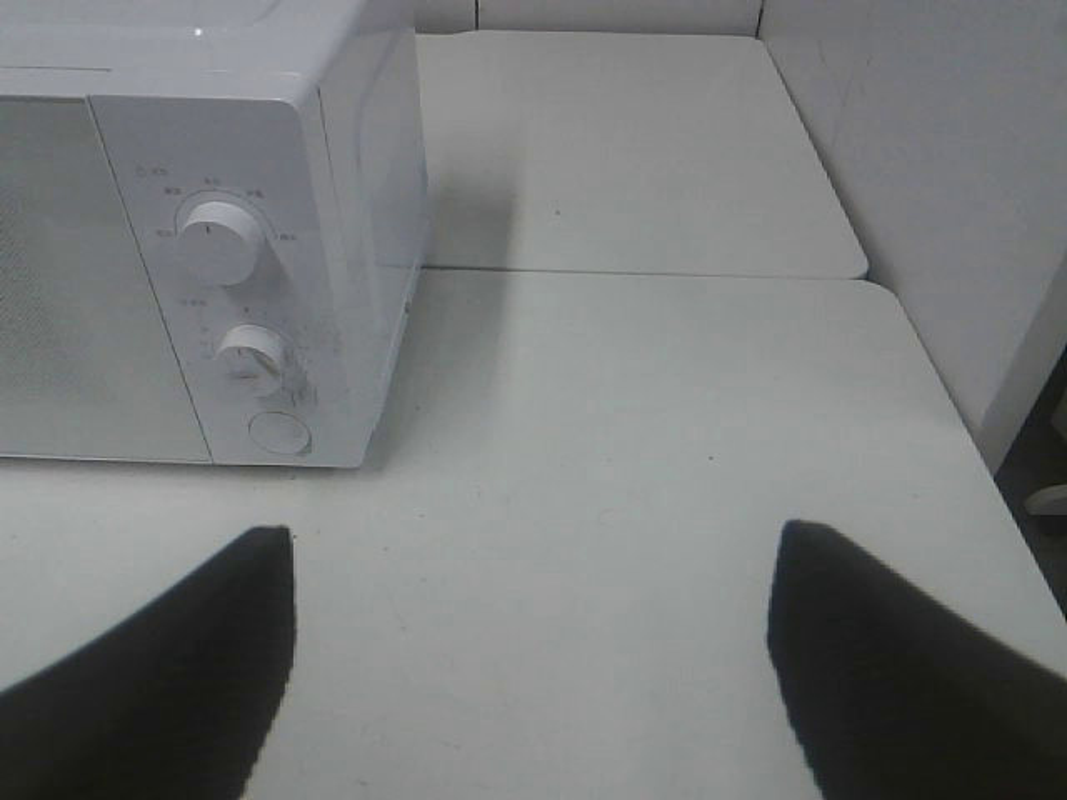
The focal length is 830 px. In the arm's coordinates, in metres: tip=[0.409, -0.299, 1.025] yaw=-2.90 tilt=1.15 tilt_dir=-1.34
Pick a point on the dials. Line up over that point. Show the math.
Dials: pixel (217, 239)
Going straight down, the gripper lands: below the picture
Error right in the picture ≈ -0.138 m
Error up in the picture ≈ 0.258 m
Picture right, in the arm's axes = (cos(yaw), sin(yaw)) = (cos(-2.90), sin(-2.90)) = (-0.971, -0.239)
Picture up, in the arm's axes = (-sin(yaw), cos(yaw)) = (0.239, -0.971)
Move = error right × picture right + error up × picture up = -0.138 × (-0.971, -0.239) + 0.258 × (0.239, -0.971) = (0.196, -0.218) m
Target = tip + move = (0.409, -0.299) + (0.196, -0.218) = (0.605, -0.517) m
Length of the move = √(0.196² + (-0.218)²) = 0.293 m
Lined up already (within 0.02 m)? 0.293 ≥ 0.02, so no
